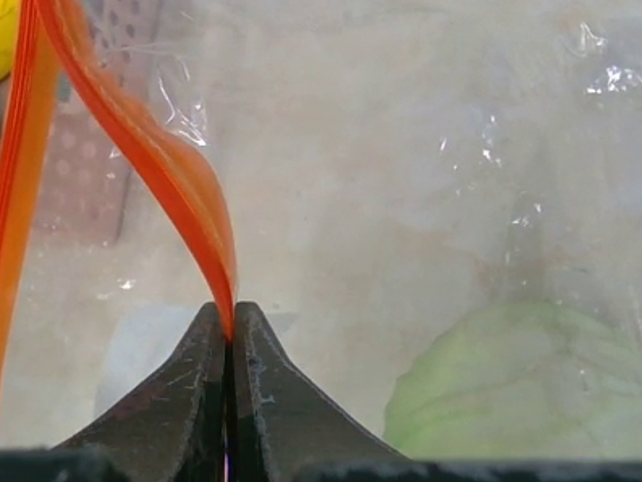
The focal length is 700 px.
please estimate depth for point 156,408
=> 3.5 inches
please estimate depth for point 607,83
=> 11.4 inches
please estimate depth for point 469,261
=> 11.7 inches
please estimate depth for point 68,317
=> 15.0 inches
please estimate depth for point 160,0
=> 15.4 inches
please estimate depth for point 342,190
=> 12.9 inches
